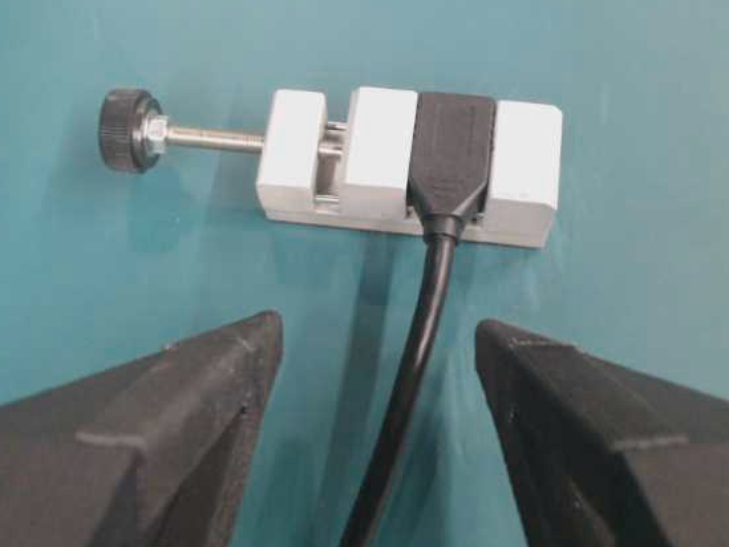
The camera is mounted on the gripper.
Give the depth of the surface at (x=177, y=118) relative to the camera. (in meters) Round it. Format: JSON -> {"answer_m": 0.20}
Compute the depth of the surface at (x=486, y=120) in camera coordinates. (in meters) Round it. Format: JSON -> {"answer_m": 0.16}
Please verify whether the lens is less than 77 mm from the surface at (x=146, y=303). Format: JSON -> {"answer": false}
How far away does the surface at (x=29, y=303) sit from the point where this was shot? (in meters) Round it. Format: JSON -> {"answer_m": 0.18}
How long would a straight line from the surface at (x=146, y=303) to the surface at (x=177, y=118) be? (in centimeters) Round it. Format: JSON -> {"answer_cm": 5}
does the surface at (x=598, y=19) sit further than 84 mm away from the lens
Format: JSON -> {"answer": true}
